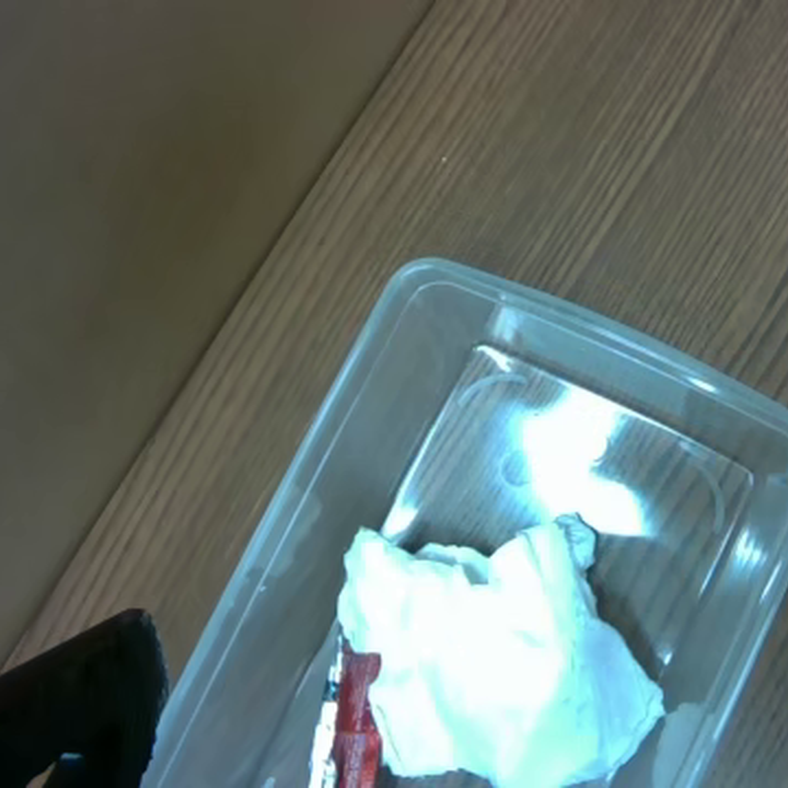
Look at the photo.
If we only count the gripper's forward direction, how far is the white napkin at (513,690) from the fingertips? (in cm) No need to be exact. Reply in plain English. Roughly 16 centimeters ahead of the tips.
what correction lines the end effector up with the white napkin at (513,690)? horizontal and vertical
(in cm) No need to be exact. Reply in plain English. About 1 centimeter right and 18 centimeters down.
